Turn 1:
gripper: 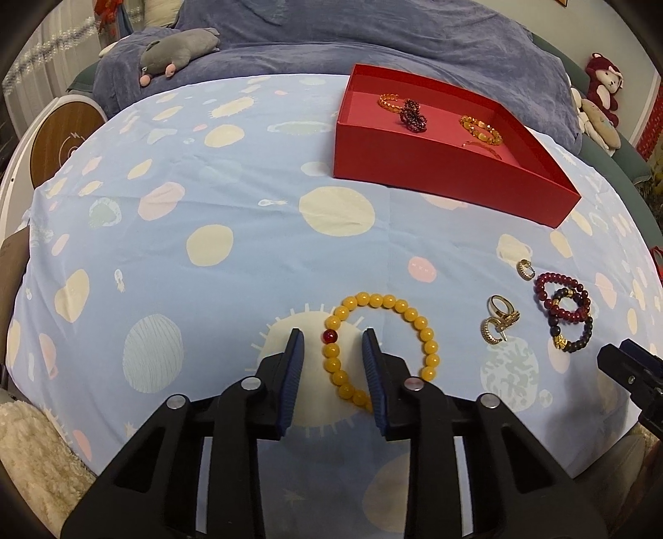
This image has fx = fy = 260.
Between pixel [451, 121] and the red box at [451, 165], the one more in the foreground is the red box at [451, 165].
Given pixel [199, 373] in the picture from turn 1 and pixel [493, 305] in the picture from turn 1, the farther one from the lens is pixel [493, 305] in the picture from turn 1.
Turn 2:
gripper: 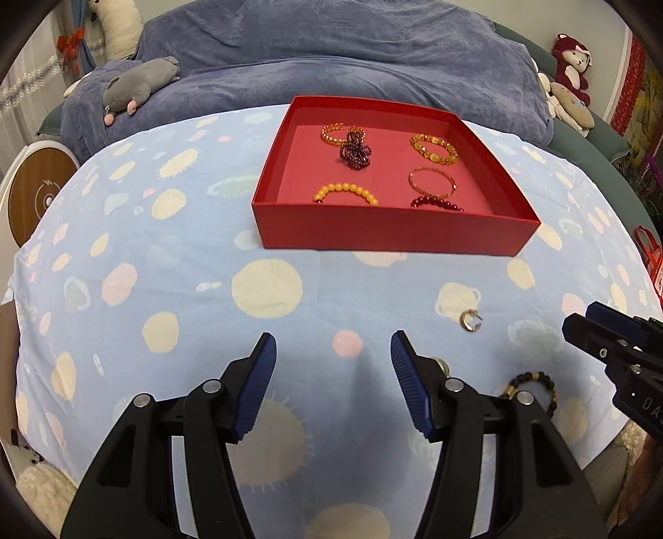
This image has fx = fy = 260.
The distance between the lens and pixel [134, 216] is twenty-two centimetres.
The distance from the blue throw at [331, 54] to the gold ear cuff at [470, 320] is one hundred twenty-one centimetres.
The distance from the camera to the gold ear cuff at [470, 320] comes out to seventeen centimetres.
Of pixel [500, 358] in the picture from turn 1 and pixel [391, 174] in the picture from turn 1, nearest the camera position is pixel [500, 358] in the picture from turn 1.
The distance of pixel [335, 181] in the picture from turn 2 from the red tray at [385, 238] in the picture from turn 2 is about ten centimetres.
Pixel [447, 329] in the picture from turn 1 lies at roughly thirteen centimetres from the camera.
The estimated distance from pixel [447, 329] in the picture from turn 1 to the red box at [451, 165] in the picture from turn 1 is twelve centimetres.
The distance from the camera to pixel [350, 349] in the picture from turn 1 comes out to twelve centimetres.
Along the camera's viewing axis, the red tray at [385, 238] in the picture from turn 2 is nineteen centimetres out.
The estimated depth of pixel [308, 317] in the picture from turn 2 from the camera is seventeen centimetres.
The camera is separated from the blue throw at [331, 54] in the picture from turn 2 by eighty-five centimetres.
